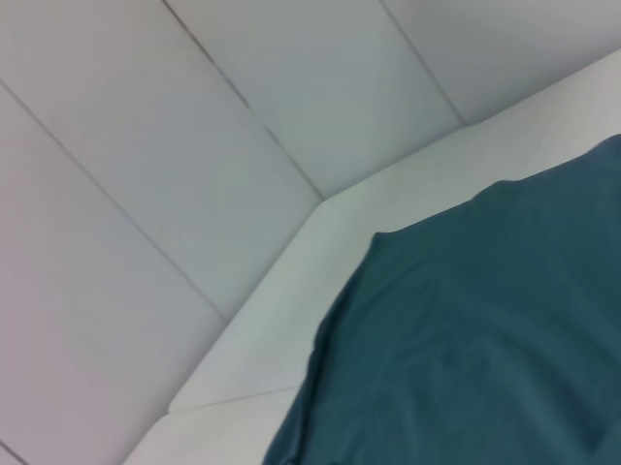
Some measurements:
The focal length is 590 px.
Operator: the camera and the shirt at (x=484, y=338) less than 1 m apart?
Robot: yes
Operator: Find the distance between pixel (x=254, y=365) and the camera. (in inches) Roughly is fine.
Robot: Looks like 34 in.
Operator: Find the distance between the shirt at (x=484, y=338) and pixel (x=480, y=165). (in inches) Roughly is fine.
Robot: Best guess: 16 in.
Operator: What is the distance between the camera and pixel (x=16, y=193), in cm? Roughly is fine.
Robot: Pixel (x=16, y=193) sits about 91 cm away.
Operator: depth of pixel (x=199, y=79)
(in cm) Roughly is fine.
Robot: Pixel (x=199, y=79) sits about 120 cm away.
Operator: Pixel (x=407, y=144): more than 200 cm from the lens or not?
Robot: no
